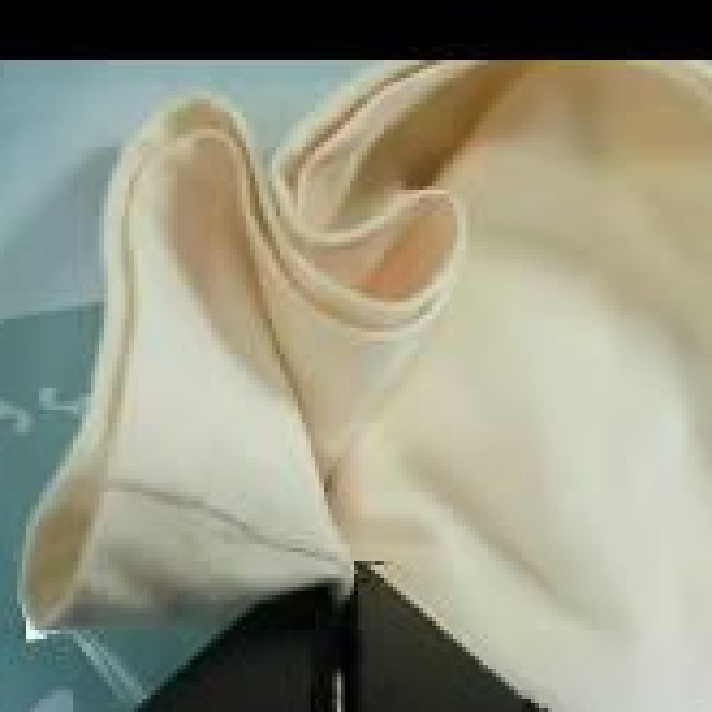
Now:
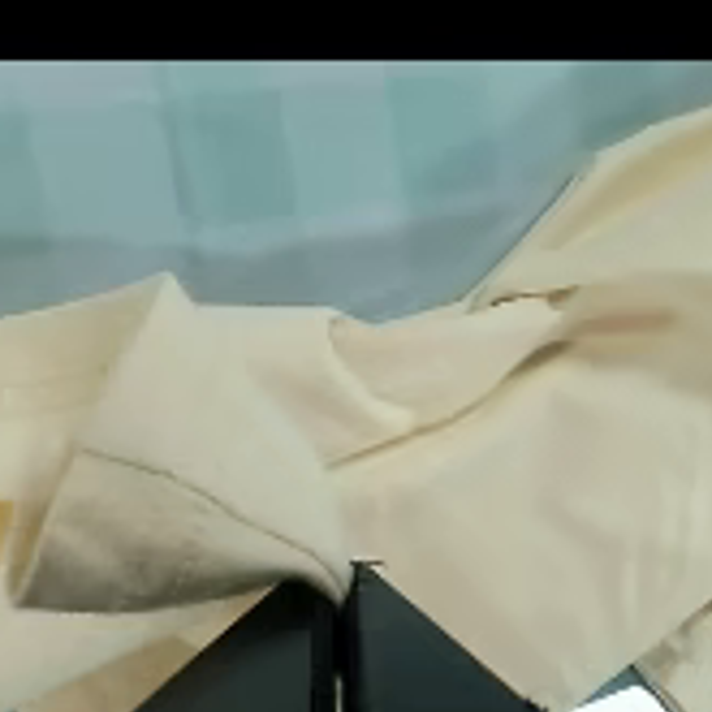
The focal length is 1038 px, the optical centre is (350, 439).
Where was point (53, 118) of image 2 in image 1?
out of view
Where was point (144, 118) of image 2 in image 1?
out of view
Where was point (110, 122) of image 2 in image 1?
out of view
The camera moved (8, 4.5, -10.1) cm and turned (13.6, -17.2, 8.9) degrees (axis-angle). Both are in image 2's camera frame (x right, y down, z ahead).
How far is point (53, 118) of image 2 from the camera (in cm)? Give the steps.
In image 1: out of view, so can't triangulate
Depth by eye ≈ 29.4 cm
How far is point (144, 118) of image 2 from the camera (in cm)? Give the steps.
In image 1: out of view, so can't triangulate
Depth by eye ≈ 30.6 cm
